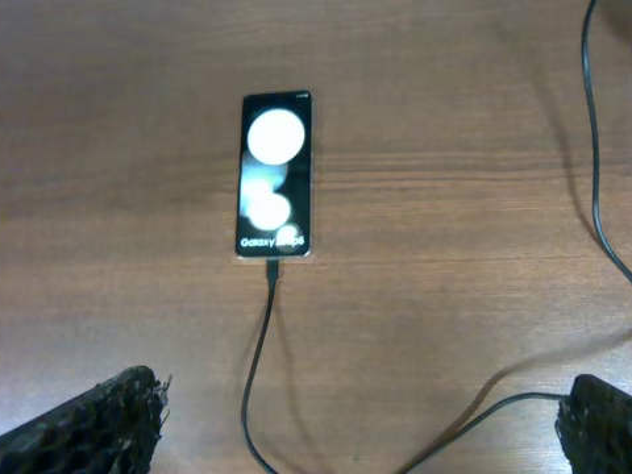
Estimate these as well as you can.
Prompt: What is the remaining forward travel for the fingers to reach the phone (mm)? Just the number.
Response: 333

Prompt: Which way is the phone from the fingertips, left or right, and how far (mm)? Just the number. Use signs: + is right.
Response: -91

